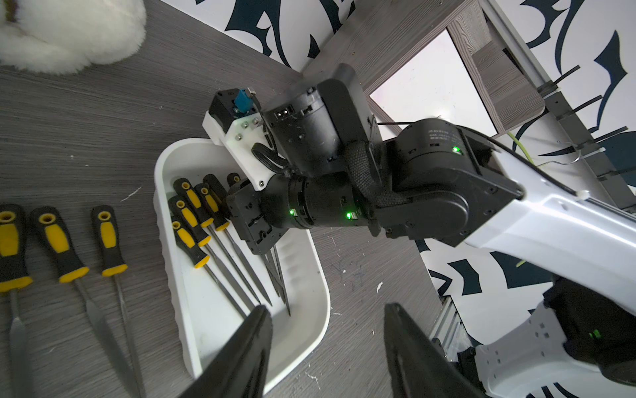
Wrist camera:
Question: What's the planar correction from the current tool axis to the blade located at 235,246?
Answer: 11.6 centimeters to the left / 10.3 centimeters down

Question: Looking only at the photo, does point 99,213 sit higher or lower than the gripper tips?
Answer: higher

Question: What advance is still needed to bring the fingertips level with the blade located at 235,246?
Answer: roughly 16.7 centimeters

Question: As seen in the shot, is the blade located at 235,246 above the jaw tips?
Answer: yes

